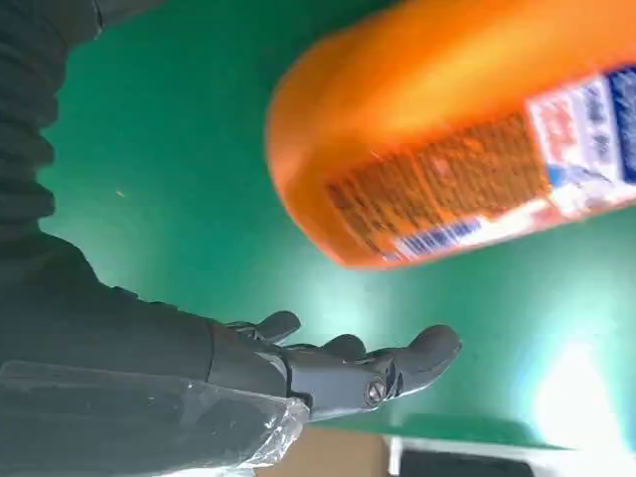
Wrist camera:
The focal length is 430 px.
Is the bottle at <522, 130> out past 6 inches from the camera? Reply YES or NO. Answer: NO
Is the spot at pixel <424, 243> out past 7.9 inches from the camera? Reply YES or NO. Answer: NO
Is the spot at pixel <505, 159> out past 10 inches from the camera? Reply YES or NO. Answer: NO
Is the spot at pixel <533, 221> out past 7 inches from the camera? Reply YES or NO. Answer: NO
